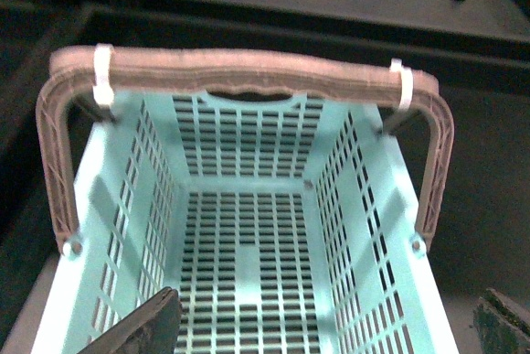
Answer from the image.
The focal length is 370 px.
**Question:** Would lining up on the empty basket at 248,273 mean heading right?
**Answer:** no

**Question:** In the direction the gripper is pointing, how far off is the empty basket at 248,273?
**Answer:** approximately 303 millimeters

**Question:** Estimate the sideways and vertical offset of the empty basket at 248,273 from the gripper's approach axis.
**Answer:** left by 66 millimeters, down by 229 millimeters

